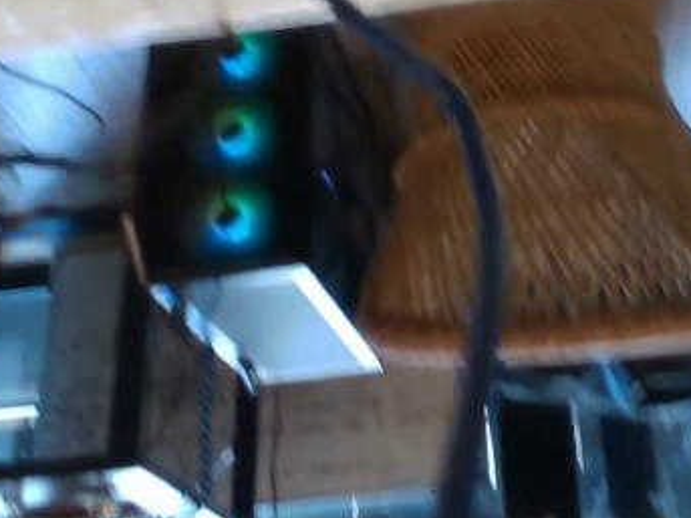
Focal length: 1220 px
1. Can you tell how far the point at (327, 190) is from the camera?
1.9 m
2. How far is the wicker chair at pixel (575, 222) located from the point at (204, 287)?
0.6 m
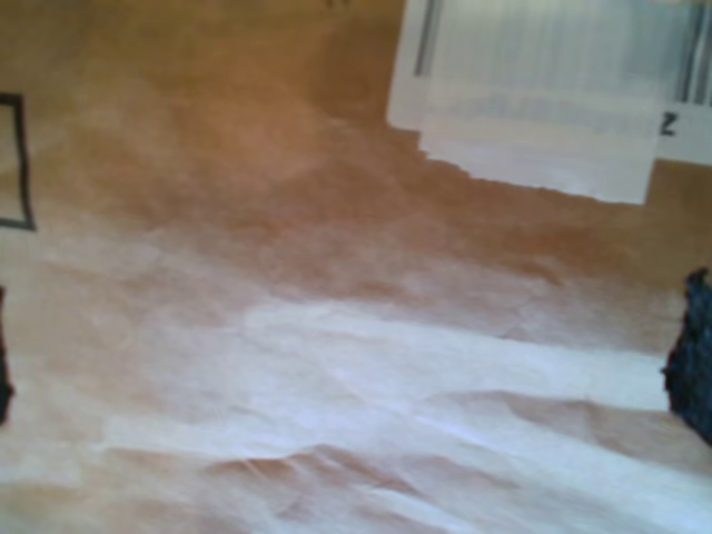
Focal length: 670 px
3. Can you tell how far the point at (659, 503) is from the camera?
0.2 m
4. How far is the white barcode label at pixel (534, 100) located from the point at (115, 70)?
0.1 m
